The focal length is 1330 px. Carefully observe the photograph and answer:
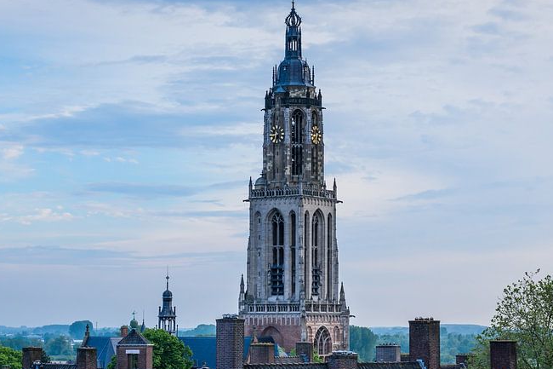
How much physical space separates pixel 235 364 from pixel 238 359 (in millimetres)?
235

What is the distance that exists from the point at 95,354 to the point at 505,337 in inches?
850

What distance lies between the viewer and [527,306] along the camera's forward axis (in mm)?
68984

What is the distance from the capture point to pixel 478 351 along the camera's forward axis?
7388 centimetres

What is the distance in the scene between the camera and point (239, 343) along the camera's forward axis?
160ft

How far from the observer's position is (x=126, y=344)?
7217 cm

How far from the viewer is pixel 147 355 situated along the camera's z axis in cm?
7175

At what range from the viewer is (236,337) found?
159 feet

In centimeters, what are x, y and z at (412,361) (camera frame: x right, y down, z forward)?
(573, 747, 5603)

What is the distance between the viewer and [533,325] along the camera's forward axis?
225 feet

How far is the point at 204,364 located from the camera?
48473 millimetres

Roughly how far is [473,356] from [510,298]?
9.21m

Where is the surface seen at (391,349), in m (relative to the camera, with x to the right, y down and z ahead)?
(5.73, 8.20, 65.93)

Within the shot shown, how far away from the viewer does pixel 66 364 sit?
60742mm

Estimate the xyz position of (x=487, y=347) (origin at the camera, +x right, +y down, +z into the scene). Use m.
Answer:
(11.58, 8.94, 73.08)

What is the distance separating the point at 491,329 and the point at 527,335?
8.27 ft
